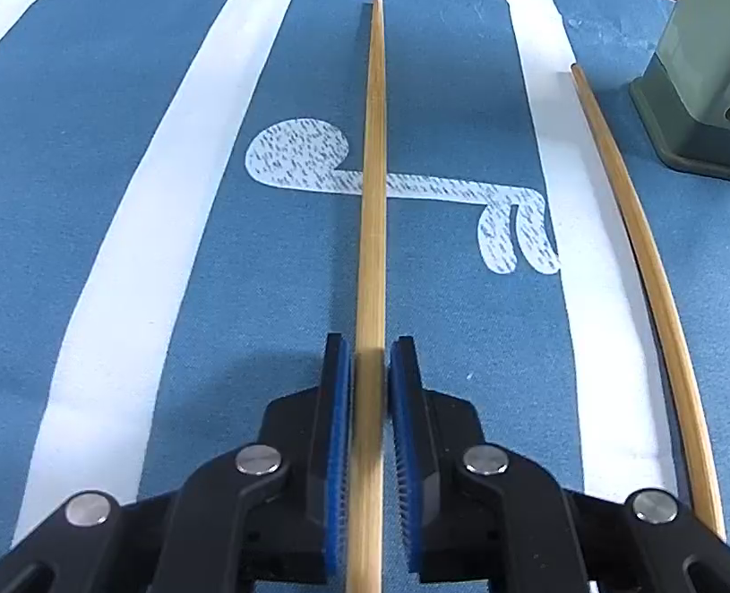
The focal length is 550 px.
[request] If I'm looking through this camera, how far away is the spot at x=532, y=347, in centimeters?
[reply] ~14.3cm
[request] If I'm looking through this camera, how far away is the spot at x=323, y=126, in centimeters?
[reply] ~17.9cm
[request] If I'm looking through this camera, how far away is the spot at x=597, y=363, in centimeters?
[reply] ~14.3cm
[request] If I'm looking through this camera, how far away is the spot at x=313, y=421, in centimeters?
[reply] ~9.2cm
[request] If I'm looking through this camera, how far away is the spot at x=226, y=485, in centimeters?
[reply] ~7.3cm
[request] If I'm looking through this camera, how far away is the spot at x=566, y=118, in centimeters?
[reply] ~19.8cm
